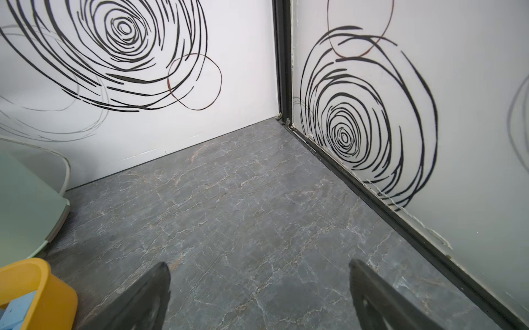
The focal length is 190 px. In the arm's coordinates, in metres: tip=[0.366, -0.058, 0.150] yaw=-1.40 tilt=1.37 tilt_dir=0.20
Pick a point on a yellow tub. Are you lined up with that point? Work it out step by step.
Yellow tub: pixel (61, 307)
Spot straight below the gripper: below the picture
Gap right in the picture ≈ -0.235 m
Gap up in the picture ≈ 0.024 m
Picture right, in the arm's axes = (cos(yaw), sin(yaw)) = (cos(-1.40), sin(-1.40)) = (0.170, -0.985)
Picture up, in the arm's axes = (-sin(yaw), cos(yaw)) = (0.985, 0.170)
Move = gap right × picture right + gap up × picture up = -0.235 × (0.170, -0.985) + 0.024 × (0.985, 0.170) = (-0.016, 0.236) m
New position = tip + move = (0.366, -0.058) + (-0.016, 0.236) = (0.350, 0.178) m
Length of the move = √((-0.016)² + 0.236²) = 0.237 m
Lined up (within 0.02 m)? 0.237 ≥ 0.02, so no
